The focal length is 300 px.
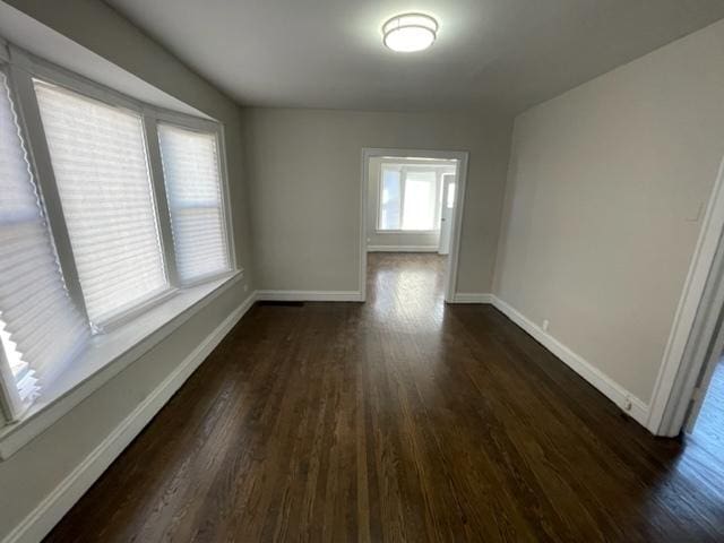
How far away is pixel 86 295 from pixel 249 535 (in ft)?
5.18

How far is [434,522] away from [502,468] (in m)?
0.53

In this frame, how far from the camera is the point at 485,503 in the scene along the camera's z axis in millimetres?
1470

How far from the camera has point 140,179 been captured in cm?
221

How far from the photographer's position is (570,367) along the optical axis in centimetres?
266

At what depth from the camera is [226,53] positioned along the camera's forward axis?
211cm

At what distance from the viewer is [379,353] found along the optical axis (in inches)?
112

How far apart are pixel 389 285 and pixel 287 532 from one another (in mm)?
3935

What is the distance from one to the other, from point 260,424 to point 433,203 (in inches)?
274

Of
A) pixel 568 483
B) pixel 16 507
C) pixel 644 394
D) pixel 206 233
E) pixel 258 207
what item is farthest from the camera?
pixel 258 207

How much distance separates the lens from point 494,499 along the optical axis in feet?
4.90

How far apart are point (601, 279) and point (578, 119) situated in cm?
141

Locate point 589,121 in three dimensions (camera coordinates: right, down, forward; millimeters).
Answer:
(1880, -1236, 2471)

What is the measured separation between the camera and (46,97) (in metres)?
1.53

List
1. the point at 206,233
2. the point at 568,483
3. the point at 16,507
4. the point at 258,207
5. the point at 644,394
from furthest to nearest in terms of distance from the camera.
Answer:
the point at 258,207 > the point at 206,233 > the point at 644,394 > the point at 568,483 > the point at 16,507

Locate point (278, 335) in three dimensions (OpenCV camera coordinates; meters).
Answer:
(-0.89, 0.68, 3.19)

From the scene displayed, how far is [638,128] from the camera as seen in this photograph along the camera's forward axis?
81.1 inches

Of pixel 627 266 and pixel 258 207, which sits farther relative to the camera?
pixel 258 207

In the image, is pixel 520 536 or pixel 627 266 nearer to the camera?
pixel 520 536

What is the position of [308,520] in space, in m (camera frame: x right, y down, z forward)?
(-0.25, 1.15, 1.38)

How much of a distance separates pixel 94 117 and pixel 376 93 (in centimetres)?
222

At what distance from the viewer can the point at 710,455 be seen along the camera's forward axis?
1.76 m

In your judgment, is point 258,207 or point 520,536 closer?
point 520,536
